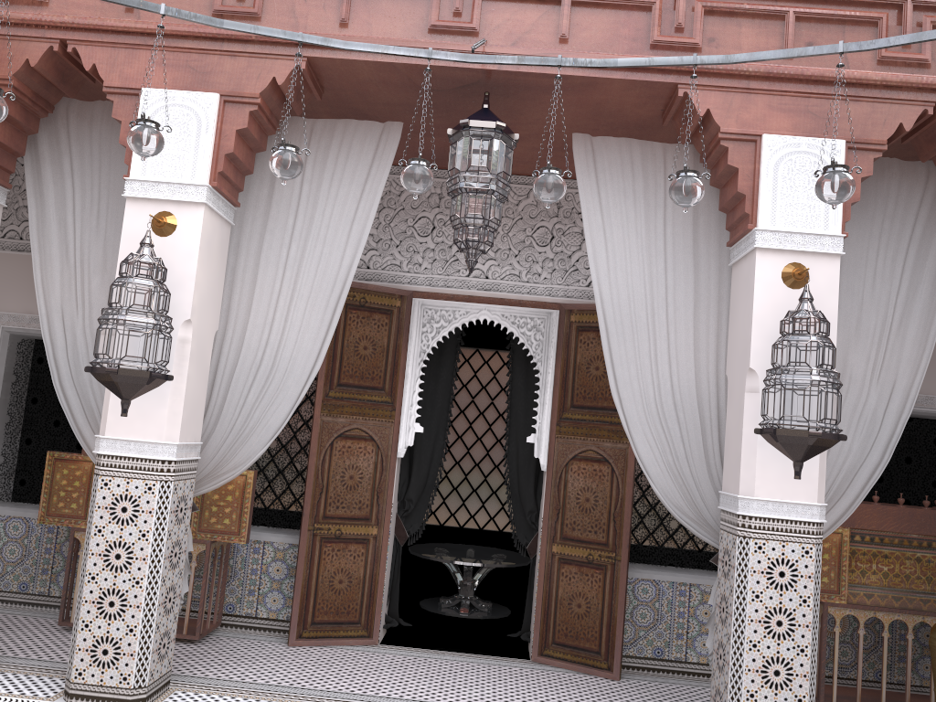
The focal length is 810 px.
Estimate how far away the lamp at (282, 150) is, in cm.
192.8
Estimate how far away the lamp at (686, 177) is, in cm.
185.3
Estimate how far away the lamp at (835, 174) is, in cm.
173.9
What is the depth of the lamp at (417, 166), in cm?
194.4
